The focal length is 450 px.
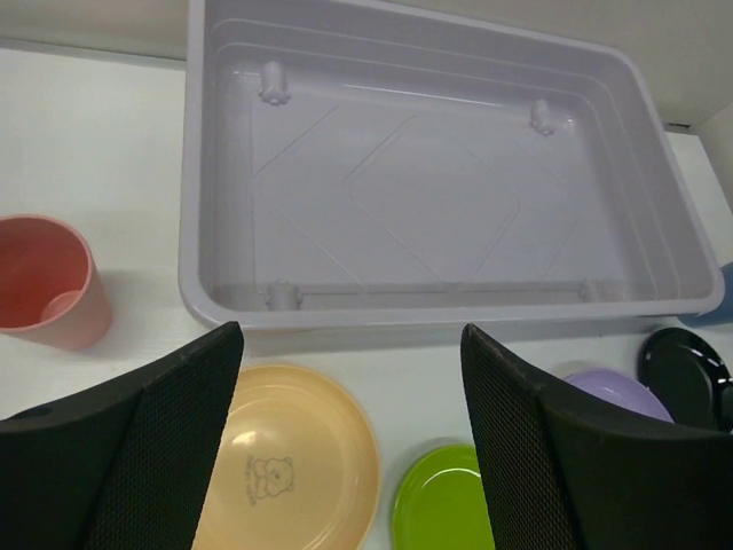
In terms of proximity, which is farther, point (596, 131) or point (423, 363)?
point (596, 131)

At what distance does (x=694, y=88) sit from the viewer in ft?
2.426

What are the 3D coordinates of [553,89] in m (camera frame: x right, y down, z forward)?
(0.268, -0.271, 0.640)

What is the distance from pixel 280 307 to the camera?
0.474 metres

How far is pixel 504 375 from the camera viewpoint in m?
0.100

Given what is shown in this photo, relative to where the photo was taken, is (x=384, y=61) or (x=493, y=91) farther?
(x=493, y=91)

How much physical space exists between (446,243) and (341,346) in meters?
0.189

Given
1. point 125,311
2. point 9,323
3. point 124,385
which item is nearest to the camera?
point 124,385

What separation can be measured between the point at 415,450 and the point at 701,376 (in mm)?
429

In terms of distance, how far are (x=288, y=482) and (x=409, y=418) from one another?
0.454 ft

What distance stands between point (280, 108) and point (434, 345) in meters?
0.349

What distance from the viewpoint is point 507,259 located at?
1.901 feet

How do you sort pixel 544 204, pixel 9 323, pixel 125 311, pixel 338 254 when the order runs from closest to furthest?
pixel 9 323 → pixel 125 311 → pixel 338 254 → pixel 544 204

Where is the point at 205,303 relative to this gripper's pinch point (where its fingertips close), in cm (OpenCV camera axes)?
(-11.9, 0.2, 20.0)

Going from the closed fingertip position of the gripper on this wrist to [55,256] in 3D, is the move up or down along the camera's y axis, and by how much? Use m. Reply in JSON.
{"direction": "up", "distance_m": 0.035}

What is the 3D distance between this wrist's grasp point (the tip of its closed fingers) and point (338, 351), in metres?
0.336

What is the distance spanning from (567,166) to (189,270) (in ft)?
1.864

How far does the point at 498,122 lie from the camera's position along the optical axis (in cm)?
66.4

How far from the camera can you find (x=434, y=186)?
1.934 ft

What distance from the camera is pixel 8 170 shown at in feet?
1.470

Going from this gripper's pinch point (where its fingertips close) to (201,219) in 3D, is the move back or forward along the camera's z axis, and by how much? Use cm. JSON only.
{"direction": "forward", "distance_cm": 22.8}

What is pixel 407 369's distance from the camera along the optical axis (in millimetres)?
493

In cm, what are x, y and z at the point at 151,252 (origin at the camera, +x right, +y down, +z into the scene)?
(-22.0, -2.7, 45.9)

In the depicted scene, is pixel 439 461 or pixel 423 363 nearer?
pixel 439 461

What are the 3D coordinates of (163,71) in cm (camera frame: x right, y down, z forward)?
(-24.6, -25.1, 53.9)

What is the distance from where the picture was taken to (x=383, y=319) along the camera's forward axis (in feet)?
1.269

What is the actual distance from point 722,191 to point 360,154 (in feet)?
2.160
